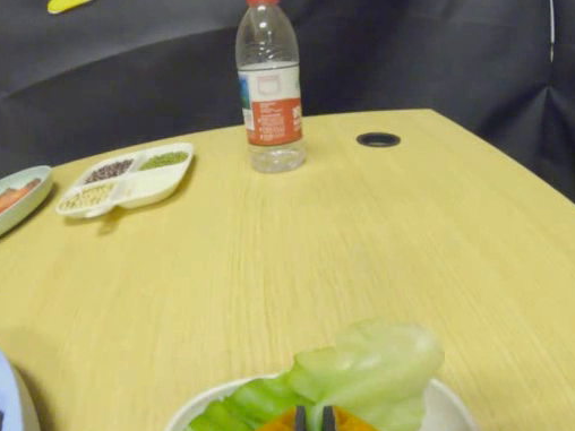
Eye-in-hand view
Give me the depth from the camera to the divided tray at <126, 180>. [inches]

16.0 inches from the camera.

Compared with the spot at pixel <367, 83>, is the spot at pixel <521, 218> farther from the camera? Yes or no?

no

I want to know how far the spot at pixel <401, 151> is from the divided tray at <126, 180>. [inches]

~13.3 inches

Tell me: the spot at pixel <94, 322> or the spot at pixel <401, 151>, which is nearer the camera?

The spot at pixel <94, 322> is nearer.

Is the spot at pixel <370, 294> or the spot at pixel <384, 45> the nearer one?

Going with the spot at pixel <370, 294>.

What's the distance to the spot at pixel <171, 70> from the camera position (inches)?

Maybe 24.7 inches.

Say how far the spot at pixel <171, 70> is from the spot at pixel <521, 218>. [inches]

approx 25.4 inches

